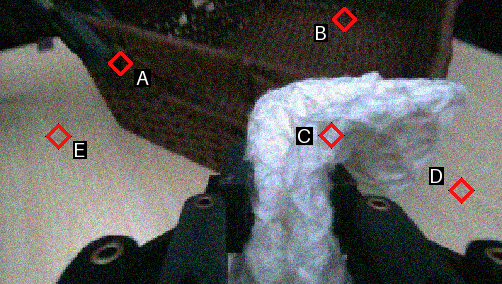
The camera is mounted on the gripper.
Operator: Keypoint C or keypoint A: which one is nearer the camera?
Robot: keypoint C
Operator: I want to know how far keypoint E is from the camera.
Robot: 27.1 centimetres
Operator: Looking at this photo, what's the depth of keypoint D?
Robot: 21.6 centimetres
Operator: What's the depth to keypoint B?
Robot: 41.6 centimetres
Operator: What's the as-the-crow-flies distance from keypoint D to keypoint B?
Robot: 31.5 centimetres
